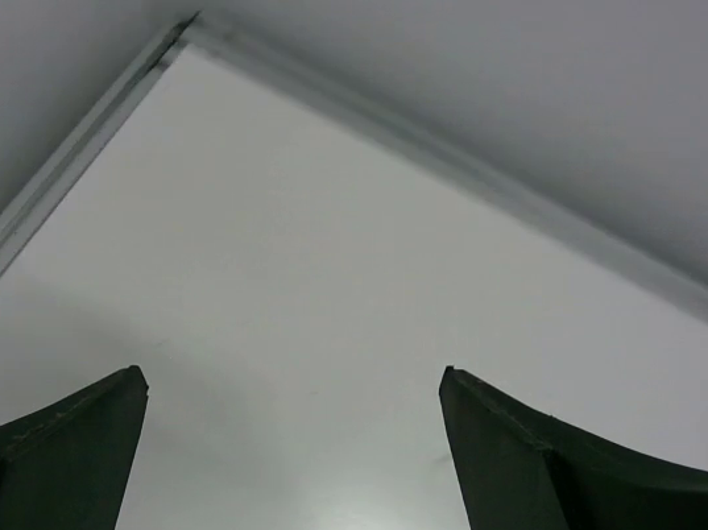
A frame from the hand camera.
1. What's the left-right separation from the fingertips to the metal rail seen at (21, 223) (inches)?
9 inches to the left.
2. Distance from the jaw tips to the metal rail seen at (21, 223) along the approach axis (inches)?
9 inches.
